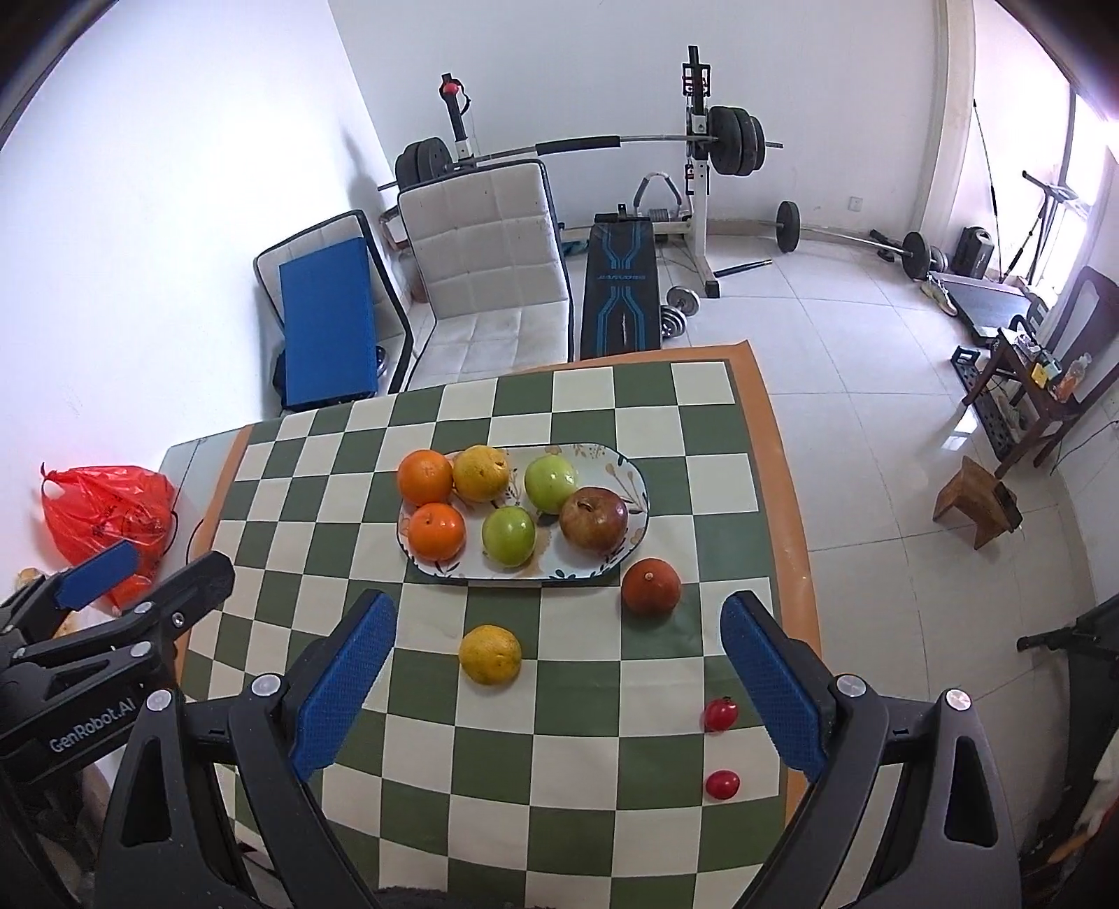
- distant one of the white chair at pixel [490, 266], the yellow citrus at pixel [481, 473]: The white chair.
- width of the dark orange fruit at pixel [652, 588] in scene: 5.3 cm.
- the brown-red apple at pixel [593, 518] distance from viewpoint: 38.1 cm.
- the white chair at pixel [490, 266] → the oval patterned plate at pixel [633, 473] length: 84.7 cm.
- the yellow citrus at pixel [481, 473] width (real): 6.0 cm.
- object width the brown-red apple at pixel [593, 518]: 6.2 cm.
